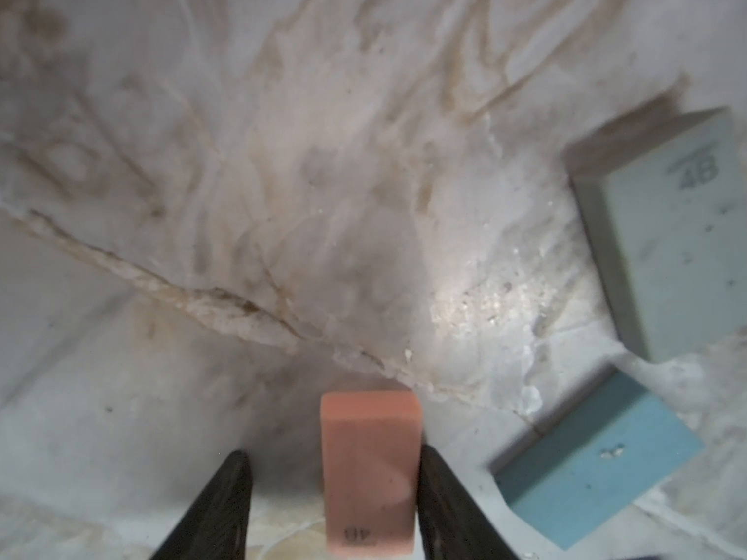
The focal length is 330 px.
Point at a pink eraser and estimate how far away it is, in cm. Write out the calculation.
Pixel: (370, 421)
Endpoints: (323, 474), (417, 472)
Apparent size = √((417 − 323)² + (474 − 472)²) = 94 px
Physical size ≈ 2.3 cm
Distance from the camera = focal length × physical size ÷ apparent size = 330 × 2.3 ÷ 94 = 8.1 cm
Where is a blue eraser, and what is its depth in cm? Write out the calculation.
Pixel: (620, 441)
Endpoints: (526, 521), (665, 405)
Apparent size = √((665 − 526)² + (521 − 405)²) = 181 px
Physical size ≈ 4.4 cm
Distance from the camera = focal length × physical size ÷ apparent size = 330 × 4.4 ÷ 181 = 8.0 cm
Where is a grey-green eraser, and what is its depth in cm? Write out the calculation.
Pixel: (659, 195)
Endpoints: (646, 132), (707, 343)
Apparent size = √((707 − 646)² + (343 − 132)²) = 220 px
Physical size ≈ 4.6 cm
Distance from the camera = focal length × physical size ÷ apparent size = 330 × 4.6 ÷ 220 = 6.9 cm
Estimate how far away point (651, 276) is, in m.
0.069
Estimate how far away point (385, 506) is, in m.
0.085
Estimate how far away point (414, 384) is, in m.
0.087
